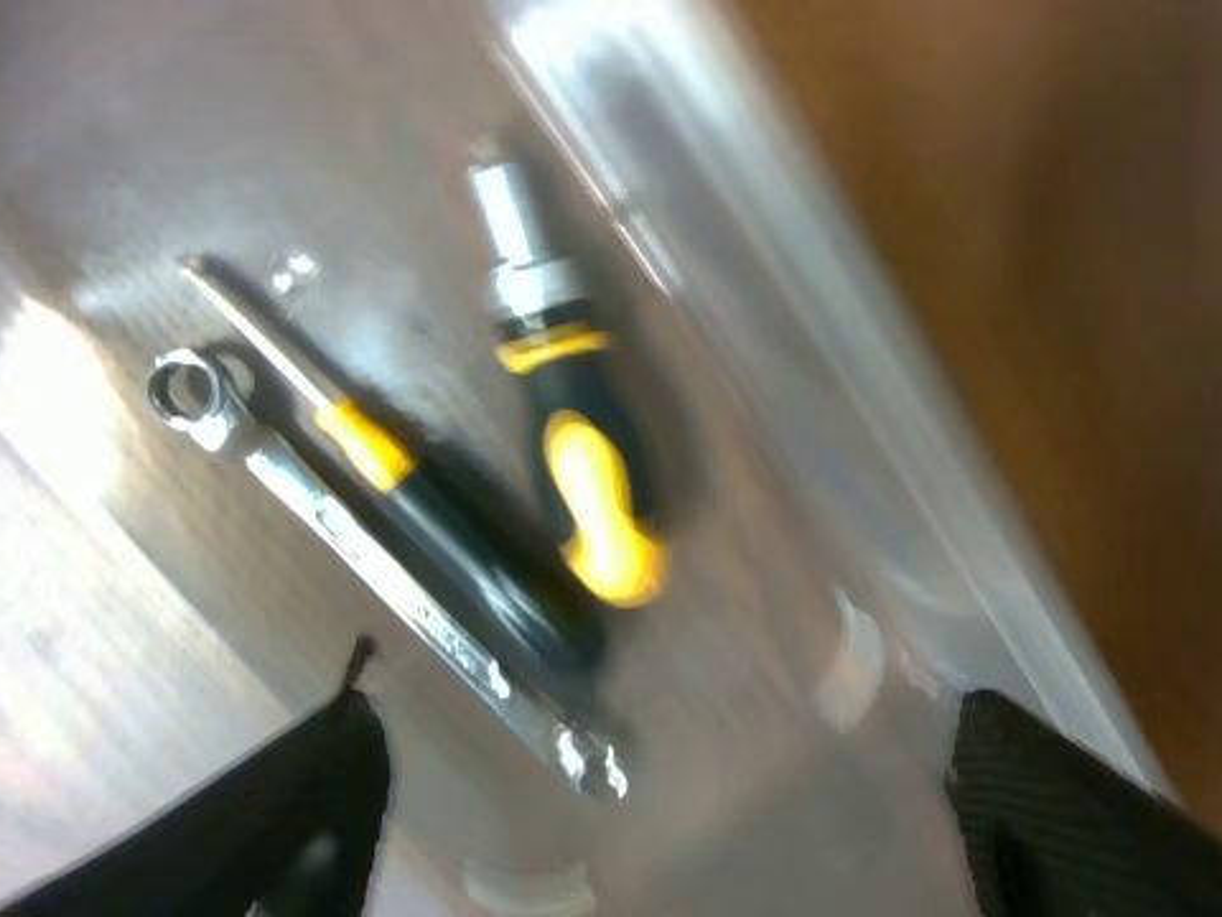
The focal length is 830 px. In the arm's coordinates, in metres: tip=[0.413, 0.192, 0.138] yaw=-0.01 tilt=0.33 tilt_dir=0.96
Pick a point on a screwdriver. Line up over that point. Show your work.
Screwdriver: pixel (596, 492)
Where the gripper would land: (575, 517)
Gap right in the picture ≈ 0.006 m
Gap up in the picture ≈ 0.007 m
Picture right, in the arm's axes = (cos(yaw), sin(yaw)) = (cos(-0.01), sin(-0.01)) = (1.000, -0.010)
Picture up, in the arm's axes = (-sin(yaw), cos(yaw)) = (0.010, 1.000)
Move = gap right * picture right + gap up * picture up = 0.006 * (1.000, -0.010) + 0.007 * (0.010, 1.000) = (0.006, 0.007) m
New position = tip + move = (0.413, 0.192) + (0.006, 0.007) = (0.419, 0.199) m
Length of the move = sqrt(0.006^2 + 0.007^2) = 0.009 m
Lined up already (within 0.02 m)? 0.009 < 0.02, so yes
